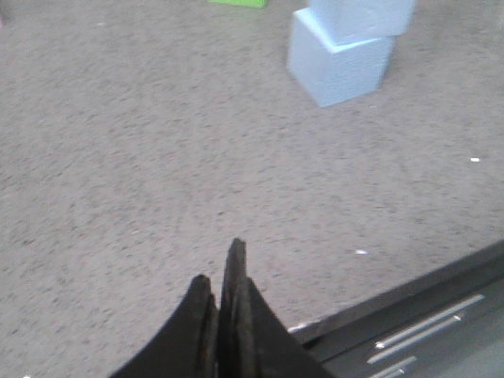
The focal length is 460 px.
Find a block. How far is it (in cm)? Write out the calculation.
Position in the image: (336, 72)
Opposite edges: (290, 48), (380, 80)
Size in the image = sqrt((380 - 290)^2 + (80 - 48)^2) = 96 px
Real size: about 8.4 cm
Distance from the camera = focal length * real size / size in the image = 460 * 8.4 / 96 = 40.2 cm
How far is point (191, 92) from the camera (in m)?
0.416
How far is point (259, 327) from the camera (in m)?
0.086
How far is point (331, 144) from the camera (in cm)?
38.1
